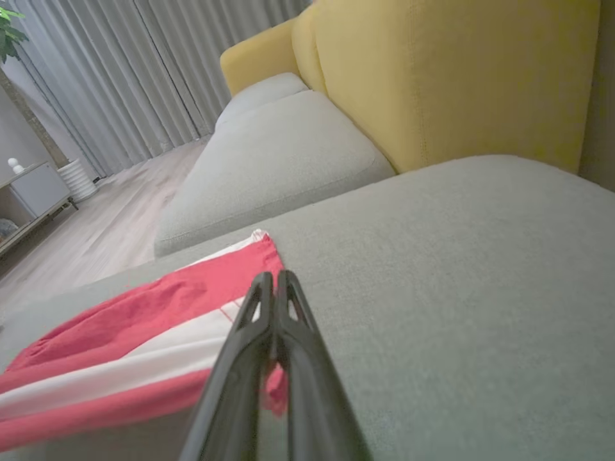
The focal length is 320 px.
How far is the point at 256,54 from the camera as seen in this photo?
2.55 m

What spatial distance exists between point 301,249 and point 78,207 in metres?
3.25

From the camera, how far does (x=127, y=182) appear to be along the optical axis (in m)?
2.95

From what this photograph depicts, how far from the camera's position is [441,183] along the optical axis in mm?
438

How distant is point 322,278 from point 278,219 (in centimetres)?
17.9

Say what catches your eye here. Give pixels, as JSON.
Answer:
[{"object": "garment", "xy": [118, 359]}]

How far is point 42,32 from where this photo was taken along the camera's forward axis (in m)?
2.94

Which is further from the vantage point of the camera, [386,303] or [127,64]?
[127,64]

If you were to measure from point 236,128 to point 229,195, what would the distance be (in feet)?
2.08

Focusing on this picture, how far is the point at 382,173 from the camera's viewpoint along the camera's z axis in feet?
2.20

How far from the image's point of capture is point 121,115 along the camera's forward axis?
338.0 cm

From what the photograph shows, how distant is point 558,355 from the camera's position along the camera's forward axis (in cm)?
21.2

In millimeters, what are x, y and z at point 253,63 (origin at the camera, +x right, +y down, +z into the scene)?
(-438, -1333, 2593)

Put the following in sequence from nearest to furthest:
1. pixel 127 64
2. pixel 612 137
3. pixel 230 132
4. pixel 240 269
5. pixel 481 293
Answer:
pixel 481 293, pixel 240 269, pixel 612 137, pixel 230 132, pixel 127 64

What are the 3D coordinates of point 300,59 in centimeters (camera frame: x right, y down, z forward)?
(-4.9, -110.5, 213.9)

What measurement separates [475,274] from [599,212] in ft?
0.48

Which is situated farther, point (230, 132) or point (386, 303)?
point (230, 132)

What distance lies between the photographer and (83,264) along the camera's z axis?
5.317 feet
